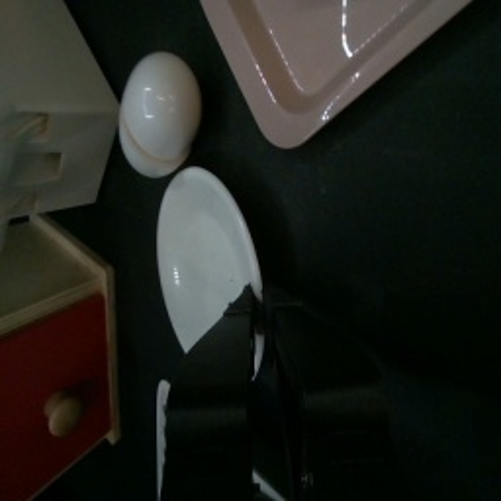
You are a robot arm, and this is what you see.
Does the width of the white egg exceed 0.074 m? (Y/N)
N
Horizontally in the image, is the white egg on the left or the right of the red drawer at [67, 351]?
right
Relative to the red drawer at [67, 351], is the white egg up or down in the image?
up
